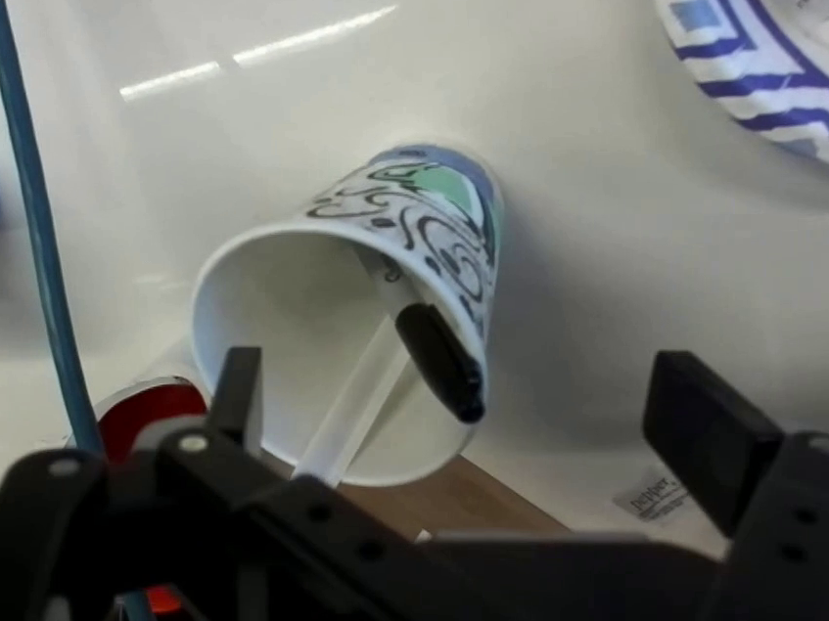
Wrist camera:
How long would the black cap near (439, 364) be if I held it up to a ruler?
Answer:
3.6 cm
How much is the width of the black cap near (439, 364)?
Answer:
1.3 cm
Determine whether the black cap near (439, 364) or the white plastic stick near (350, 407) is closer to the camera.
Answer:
the black cap
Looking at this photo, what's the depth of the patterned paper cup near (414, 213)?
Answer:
20.1 cm
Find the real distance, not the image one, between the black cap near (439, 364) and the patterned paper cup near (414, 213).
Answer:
4.6 cm
